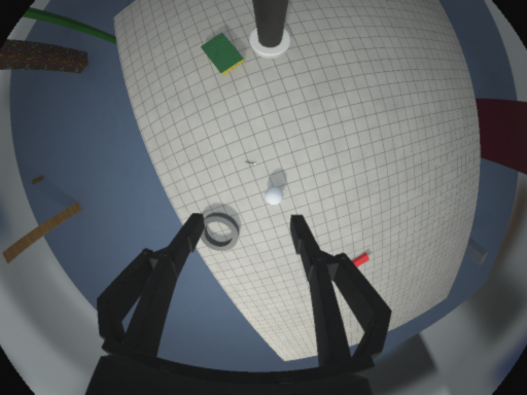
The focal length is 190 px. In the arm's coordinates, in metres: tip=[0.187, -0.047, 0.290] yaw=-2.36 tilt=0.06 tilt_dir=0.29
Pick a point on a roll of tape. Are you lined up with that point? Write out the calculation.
Roll of tape: pixel (220, 244)
Spot straight below the gripper: (261, 161)
Offset right in the image: about -0.106 m
Offset up in the image: about -0.222 m
Image right, in the arm's axes = (cos(yaw), sin(yaw)) = (cos(-2.36), sin(-2.36)) = (-0.710, -0.704)
Image up, in the arm's axes = (-sin(yaw), cos(yaw)) = (0.704, -0.710)
Move = offset right * image right + offset up * image up = -0.106 * (-0.710, -0.704) + (-0.222) * (0.704, -0.710) = (-0.081, 0.232) m
Target = tip + move = (0.187, -0.047) + (-0.081, 0.232) = (0.106, 0.185) m
Length of the move = sqrt((-0.081)^2 + 0.232^2) = 0.246 m
Lined up (within 0.02 m)? 0.246 >= 0.02, so no
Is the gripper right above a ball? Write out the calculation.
Ball: pixel (274, 195)
Spot straight below the gripper: (261, 161)
Offset right in the image: about 0.031 m
Offset up in the image: about -0.066 m
Image right, in the arm's axes = (cos(yaw), sin(yaw)) = (cos(-2.36), sin(-2.36)) = (-0.710, -0.704)
Image up, in the arm's axes = (-sin(yaw), cos(yaw)) = (0.704, -0.710)
Move = offset right * image right + offset up * image up = 0.031 * (-0.710, -0.704) + (-0.066) * (0.704, -0.710) = (-0.068, 0.025) m
Target = tip + move = (0.187, -0.047) + (-0.068, 0.025) = (0.119, -0.022) m
Length of the move = sqrt((-0.068)^2 + 0.025^2) = 0.072 m
Lined up (within 0.02 m)? 0.072 >= 0.02, so no
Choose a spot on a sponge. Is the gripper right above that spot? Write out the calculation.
Sponge: pixel (222, 54)
Spot straight below the gripper: (261, 161)
Offset right in the image: about -0.084 m
Offset up in the image: about 0.249 m
Image right, in the arm's axes = (cos(yaw), sin(yaw)) = (cos(-2.36), sin(-2.36)) = (-0.710, -0.704)
Image up, in the arm's axes = (-sin(yaw), cos(yaw)) = (0.704, -0.710)
Move = offset right * image right + offset up * image up = -0.084 * (-0.710, -0.704) + 0.249 * (0.704, -0.710) = (0.235, -0.118) m
Target = tip + move = (0.187, -0.047) + (0.235, -0.118) = (0.422, -0.165) m
Length of the move = sqrt(0.235^2 + (-0.118)^2) = 0.263 m
Lined up (within 0.02 m)? 0.263 >= 0.02, so no
